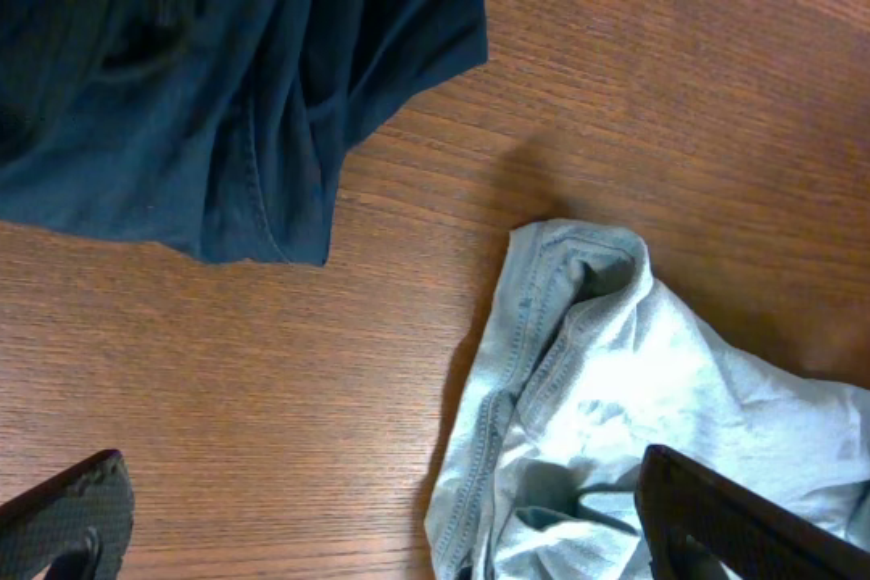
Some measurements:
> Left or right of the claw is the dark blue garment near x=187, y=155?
Left.
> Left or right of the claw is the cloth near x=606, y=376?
Right.
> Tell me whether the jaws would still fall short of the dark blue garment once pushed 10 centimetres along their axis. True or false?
False.
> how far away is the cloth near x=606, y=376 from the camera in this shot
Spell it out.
Nineteen centimetres.
